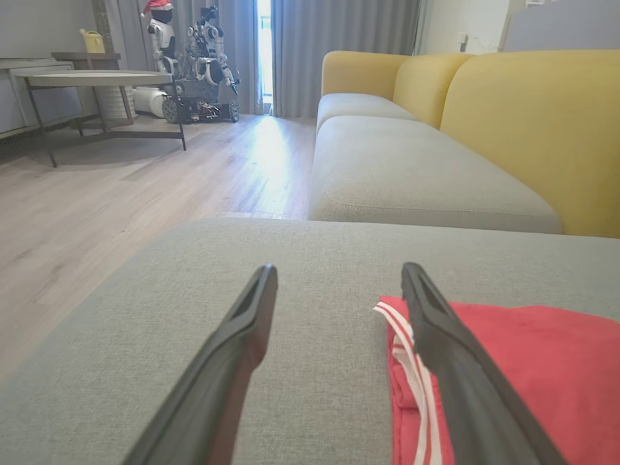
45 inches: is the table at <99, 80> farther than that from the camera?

Yes

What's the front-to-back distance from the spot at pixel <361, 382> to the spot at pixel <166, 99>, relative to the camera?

Roughly 112.4 inches

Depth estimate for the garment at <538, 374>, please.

Roughly 7.6 inches

